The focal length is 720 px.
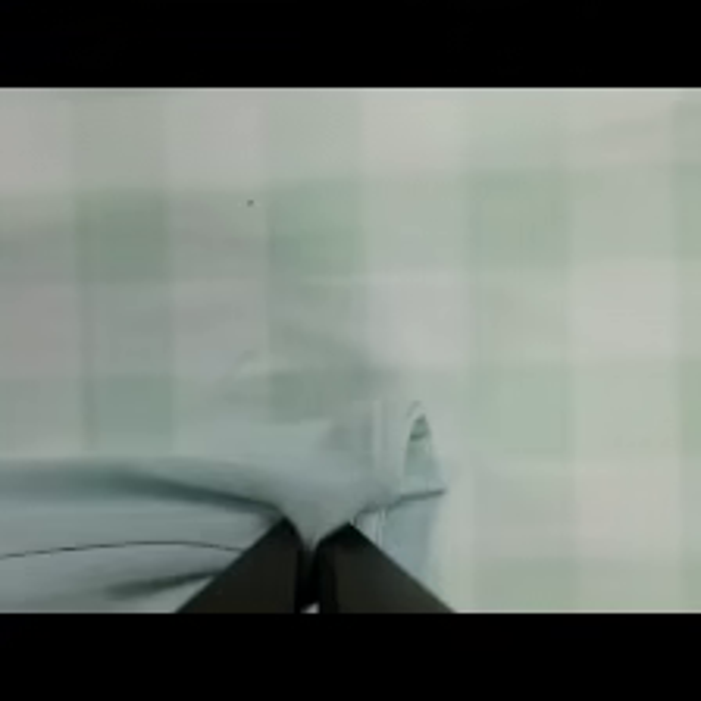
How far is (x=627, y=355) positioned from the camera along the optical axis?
0.289m

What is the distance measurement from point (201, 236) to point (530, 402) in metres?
0.135

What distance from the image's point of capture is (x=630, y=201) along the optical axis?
29.4cm

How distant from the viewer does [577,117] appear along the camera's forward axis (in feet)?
0.978

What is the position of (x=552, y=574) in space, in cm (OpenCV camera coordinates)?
(9.1, 6.8, 26.3)

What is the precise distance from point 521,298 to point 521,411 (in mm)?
42

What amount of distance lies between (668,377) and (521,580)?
103 mm

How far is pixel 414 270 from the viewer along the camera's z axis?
0.869ft

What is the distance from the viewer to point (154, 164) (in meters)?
0.269

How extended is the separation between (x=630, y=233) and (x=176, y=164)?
7.21 inches

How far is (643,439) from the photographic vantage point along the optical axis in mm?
287

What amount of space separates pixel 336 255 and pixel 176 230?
6.0 cm

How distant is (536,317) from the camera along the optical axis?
0.265m

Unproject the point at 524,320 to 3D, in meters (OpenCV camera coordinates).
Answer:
(0.081, -0.025, 0.264)

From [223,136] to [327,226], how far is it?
5.1 cm

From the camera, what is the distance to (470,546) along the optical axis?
0.259m

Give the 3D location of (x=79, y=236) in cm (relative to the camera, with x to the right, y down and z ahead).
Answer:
(-8.5, -5.8, 27.1)

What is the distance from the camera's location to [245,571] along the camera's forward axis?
0.150 metres
